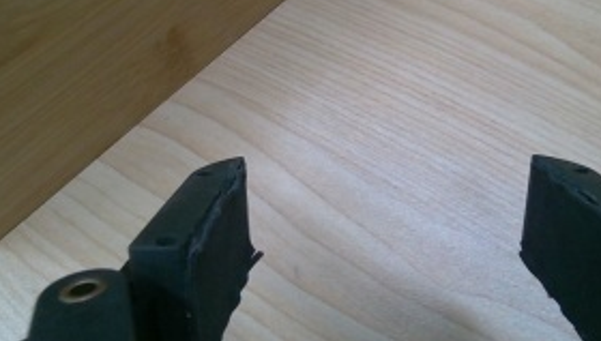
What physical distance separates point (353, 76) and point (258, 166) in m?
0.05

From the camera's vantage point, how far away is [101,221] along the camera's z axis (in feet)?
0.50

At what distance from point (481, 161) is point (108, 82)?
122 mm

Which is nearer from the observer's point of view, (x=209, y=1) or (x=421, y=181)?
(x=421, y=181)

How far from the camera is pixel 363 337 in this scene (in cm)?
12.5

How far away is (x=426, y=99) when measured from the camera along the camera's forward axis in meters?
0.16

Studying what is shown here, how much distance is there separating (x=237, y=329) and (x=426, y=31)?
0.13 meters

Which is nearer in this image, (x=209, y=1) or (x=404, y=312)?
(x=404, y=312)

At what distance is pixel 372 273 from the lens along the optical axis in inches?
5.26

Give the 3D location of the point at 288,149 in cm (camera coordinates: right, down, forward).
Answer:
(-0.4, -0.7, 15.9)

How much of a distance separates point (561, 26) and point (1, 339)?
21.4cm

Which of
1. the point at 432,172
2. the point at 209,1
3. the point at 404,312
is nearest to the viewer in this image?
the point at 404,312

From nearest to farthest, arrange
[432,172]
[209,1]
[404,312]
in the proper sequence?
[404,312], [432,172], [209,1]

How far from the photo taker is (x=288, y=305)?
0.434ft

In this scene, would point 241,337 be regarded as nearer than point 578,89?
Yes

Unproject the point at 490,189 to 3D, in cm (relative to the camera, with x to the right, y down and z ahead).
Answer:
(6.0, 0.6, 14.1)

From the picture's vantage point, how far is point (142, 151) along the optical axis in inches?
6.53

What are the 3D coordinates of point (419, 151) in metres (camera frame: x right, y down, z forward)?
(0.040, -0.006, 0.152)

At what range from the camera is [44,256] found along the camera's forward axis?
5.92 inches

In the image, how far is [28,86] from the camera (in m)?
0.14

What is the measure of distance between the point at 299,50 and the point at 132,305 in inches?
5.28

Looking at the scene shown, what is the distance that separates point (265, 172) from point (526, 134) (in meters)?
0.09

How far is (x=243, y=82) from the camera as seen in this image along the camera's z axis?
0.579ft
